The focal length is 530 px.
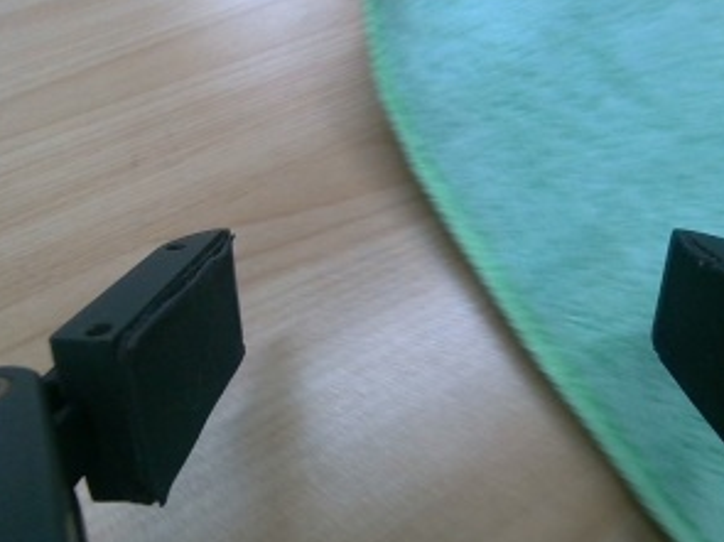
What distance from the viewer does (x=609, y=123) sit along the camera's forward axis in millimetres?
143

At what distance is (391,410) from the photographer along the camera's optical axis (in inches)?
4.49

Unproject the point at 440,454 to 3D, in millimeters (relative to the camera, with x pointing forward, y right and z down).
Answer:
(109, 16, 38)

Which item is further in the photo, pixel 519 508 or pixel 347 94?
pixel 347 94

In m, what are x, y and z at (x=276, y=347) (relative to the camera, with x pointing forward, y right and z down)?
(0.122, -0.019, 0.017)

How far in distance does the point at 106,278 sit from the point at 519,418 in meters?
0.101

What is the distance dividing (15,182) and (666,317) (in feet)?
0.518

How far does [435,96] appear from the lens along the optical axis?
15.1cm

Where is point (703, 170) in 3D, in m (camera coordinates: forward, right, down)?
(0.134, 0.092, -0.027)

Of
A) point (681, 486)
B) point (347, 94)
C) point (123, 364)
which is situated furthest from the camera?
point (347, 94)

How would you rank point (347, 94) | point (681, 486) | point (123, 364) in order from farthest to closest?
point (347, 94), point (681, 486), point (123, 364)

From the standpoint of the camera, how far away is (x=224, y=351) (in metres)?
0.095

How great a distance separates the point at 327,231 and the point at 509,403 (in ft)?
0.195

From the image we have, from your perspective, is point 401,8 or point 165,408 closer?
point 165,408

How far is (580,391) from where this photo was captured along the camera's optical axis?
0.369 feet

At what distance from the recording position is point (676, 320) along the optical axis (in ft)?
0.293

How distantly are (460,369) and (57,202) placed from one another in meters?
0.109

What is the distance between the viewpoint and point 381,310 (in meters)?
0.124

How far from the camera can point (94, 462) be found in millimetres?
73

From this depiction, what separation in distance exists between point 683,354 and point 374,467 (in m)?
0.063

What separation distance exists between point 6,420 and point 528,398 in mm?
91

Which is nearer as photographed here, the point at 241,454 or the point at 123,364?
the point at 123,364

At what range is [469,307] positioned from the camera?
0.123 meters
